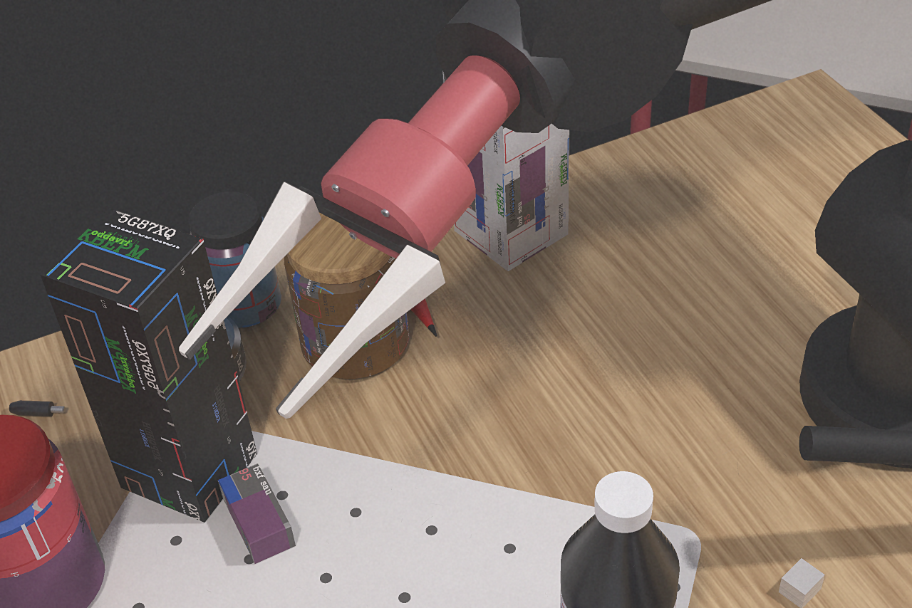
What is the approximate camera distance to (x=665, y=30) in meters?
0.751

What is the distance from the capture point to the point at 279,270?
3.700 feet

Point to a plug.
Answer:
[35,408]

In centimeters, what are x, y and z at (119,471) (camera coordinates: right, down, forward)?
(-24.4, 12.2, 94.9)

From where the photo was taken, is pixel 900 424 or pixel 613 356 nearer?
pixel 900 424

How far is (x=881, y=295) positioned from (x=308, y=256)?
0.402 metres

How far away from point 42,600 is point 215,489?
14.3cm

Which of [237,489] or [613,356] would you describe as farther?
[613,356]

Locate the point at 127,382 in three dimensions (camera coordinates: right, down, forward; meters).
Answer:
(-0.215, 0.051, 0.855)

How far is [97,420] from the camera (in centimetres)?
91.1

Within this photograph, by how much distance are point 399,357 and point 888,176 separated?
1.289ft

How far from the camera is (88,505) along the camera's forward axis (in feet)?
3.142

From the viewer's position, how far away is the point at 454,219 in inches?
28.00

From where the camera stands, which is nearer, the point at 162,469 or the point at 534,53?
the point at 534,53

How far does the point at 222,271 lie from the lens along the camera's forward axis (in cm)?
102.8

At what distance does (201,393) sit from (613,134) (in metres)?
1.639

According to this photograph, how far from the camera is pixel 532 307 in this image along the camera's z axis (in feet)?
3.542

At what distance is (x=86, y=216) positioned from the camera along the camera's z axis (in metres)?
2.325

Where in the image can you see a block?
(801,583)
